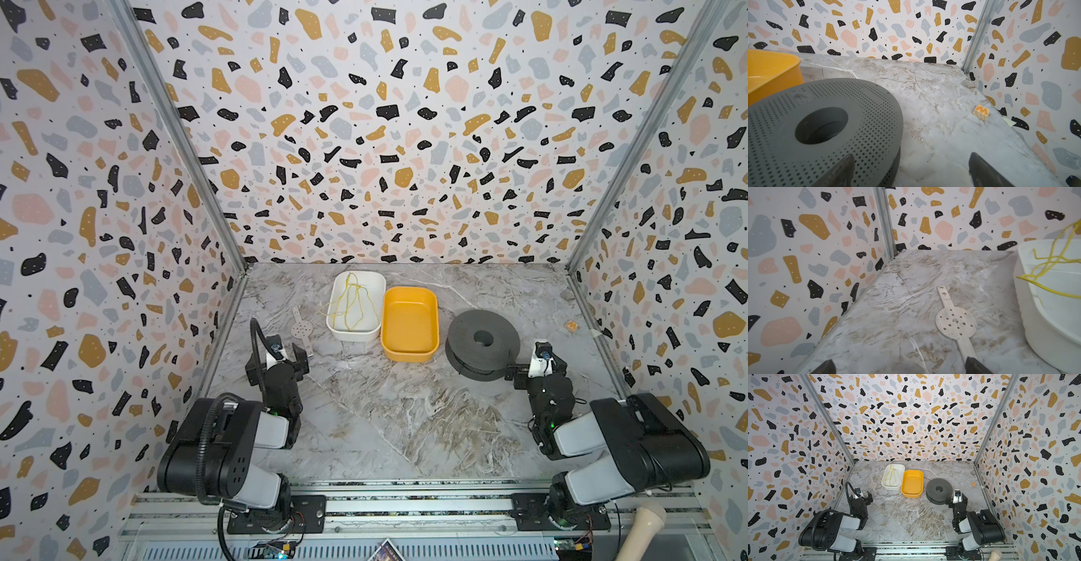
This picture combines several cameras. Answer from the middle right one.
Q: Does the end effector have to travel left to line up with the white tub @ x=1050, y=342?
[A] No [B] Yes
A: A
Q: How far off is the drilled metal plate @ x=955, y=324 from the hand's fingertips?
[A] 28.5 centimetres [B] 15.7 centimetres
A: B
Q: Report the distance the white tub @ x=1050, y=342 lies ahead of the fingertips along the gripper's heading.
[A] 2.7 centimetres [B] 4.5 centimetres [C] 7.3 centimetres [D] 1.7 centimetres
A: B
